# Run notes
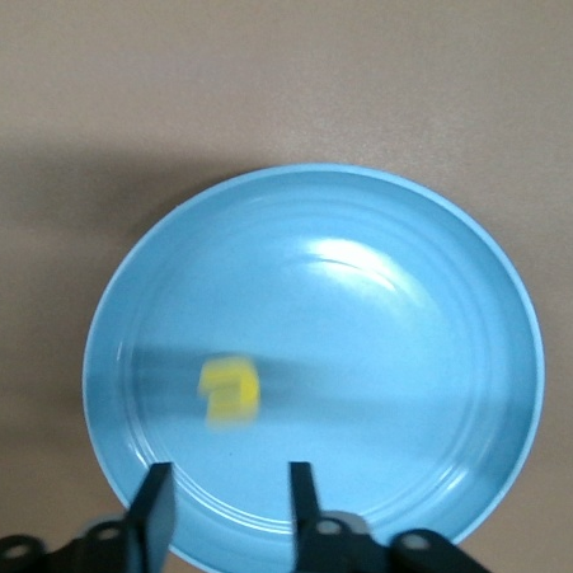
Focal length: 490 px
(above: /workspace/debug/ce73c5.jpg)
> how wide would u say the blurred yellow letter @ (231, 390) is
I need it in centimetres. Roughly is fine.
3
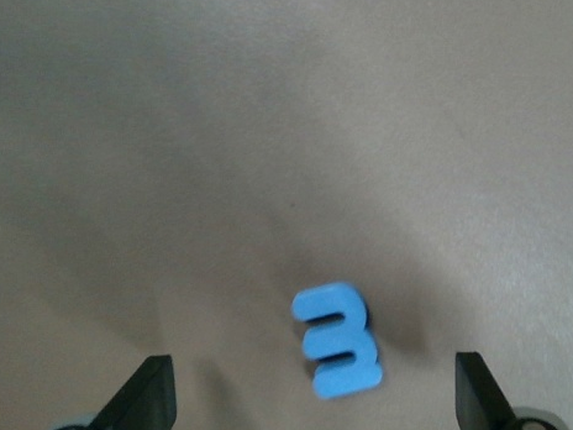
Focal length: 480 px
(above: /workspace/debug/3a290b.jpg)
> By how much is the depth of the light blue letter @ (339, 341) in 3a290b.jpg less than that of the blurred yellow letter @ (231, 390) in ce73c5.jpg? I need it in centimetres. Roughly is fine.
6
